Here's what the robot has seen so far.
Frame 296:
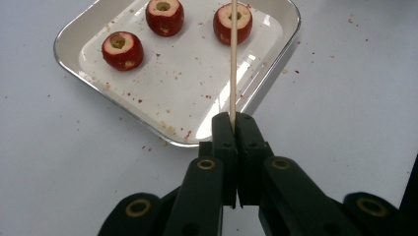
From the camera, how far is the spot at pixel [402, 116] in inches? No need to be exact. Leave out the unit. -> 6
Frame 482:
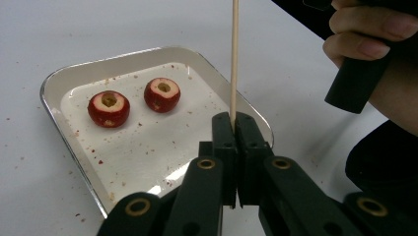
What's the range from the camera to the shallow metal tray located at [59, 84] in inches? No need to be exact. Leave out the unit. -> 7
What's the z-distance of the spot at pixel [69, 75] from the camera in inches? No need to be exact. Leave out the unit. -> 7
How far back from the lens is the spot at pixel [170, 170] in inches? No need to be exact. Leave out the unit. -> 6
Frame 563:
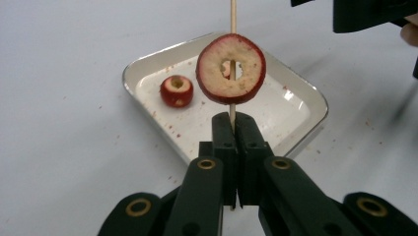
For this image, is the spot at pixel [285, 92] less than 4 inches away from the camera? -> No
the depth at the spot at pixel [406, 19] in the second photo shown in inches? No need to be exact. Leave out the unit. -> 4
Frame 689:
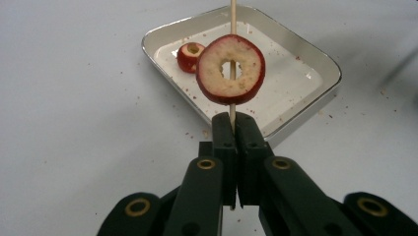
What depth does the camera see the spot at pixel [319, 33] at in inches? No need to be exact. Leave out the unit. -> 11
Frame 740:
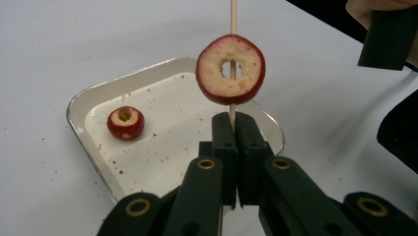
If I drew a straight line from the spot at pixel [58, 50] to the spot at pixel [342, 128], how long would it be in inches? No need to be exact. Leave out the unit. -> 13
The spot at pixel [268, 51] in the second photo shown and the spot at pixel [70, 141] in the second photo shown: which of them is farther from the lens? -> spot at pixel [268, 51] in the second photo shown
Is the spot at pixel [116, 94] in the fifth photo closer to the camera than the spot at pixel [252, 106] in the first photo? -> No
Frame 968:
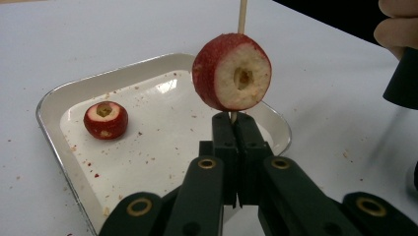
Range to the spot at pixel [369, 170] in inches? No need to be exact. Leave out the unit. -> 7
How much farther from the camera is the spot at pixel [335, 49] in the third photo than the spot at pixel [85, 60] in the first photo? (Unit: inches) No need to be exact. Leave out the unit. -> 5
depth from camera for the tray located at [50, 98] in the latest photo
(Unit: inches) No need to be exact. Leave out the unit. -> 6
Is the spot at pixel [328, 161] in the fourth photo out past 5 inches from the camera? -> Yes
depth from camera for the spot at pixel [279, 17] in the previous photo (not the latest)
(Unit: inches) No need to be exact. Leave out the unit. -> 16
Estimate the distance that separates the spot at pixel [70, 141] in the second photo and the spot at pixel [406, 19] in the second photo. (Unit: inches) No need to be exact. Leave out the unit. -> 8
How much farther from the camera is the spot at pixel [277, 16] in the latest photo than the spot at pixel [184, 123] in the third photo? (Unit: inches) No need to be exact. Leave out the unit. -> 9
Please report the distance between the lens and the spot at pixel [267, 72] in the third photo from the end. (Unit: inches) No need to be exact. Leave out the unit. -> 8
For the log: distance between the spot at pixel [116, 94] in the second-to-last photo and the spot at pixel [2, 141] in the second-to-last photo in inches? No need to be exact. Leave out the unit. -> 4
